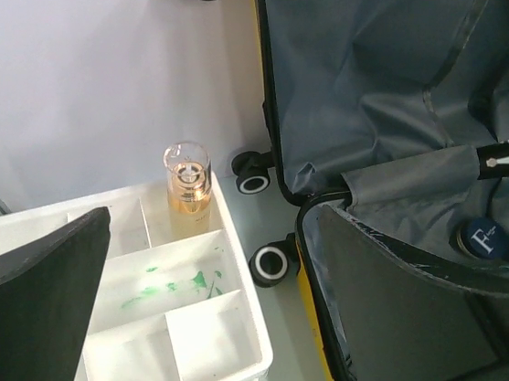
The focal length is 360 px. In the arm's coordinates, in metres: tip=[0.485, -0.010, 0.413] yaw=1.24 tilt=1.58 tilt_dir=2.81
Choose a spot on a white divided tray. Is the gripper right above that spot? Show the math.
White divided tray: at (176, 319)
Going straight down, the gripper lands at: (218, 339)
Gap right in the image ≈ -0.033 m
Gap up in the image ≈ 0.009 m
Image right, in the arm's axes = (cos(yaw), sin(yaw)) = (cos(1.24), sin(1.24)) = (0.325, 0.946)
Image up, in the arm's axes = (-sin(yaw), cos(yaw)) = (-0.946, 0.325)
Move = gap right × image right + gap up × image up = -0.033 × (0.325, 0.946) + 0.009 × (-0.946, 0.325) = (-0.019, -0.028) m
New position = tip + move = (0.485, -0.010) + (-0.019, -0.028) = (0.466, -0.038) m
Distance to move = √((-0.019)² + (-0.028)²) = 0.034 m
Lined up (within 0.02 m)? 0.034 ≥ 0.02, so no
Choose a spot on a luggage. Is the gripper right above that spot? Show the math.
Luggage: at (384, 41)
Going straight down, the gripper lands at: (218, 339)
Gap right in the image ≈ 0.208 m
Gap up in the image ≈ 0.321 m
Image right, in the arm's axes = (cos(yaw), sin(yaw)) = (cos(1.24), sin(1.24)) = (0.325, 0.946)
Image up, in the arm's axes = (-sin(yaw), cos(yaw)) = (-0.946, 0.325)
Move = gap right × image right + gap up × image up = 0.208 × (0.325, 0.946) + 0.321 × (-0.946, 0.325) = (-0.236, 0.301) m
New position = tip + move = (0.485, -0.010) + (-0.236, 0.301) = (0.249, 0.291) m
Distance to move = √((-0.236)² + 0.301²) = 0.382 m
Lined up (within 0.02 m)? 0.382 ≥ 0.02, so no
